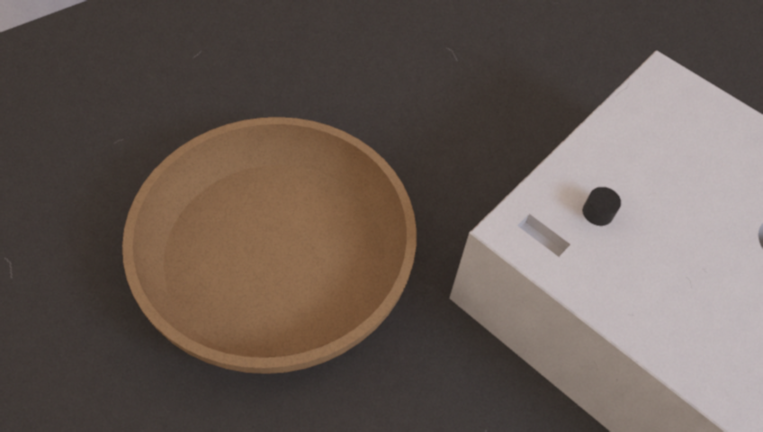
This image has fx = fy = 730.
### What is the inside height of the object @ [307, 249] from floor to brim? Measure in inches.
0.7 inches

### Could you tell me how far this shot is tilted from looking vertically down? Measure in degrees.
32°

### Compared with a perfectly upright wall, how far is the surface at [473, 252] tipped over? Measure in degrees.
0°

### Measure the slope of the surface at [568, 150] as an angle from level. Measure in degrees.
0°

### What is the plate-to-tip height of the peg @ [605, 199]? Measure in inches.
0.3 inches

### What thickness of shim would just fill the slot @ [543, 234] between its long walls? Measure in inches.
0.3 inches

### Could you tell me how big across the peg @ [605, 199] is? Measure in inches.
0.4 inches

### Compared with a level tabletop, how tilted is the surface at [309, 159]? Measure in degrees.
52°

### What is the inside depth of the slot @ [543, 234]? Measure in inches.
0.2 inches

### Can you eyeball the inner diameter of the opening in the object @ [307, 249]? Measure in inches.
3.9 inches

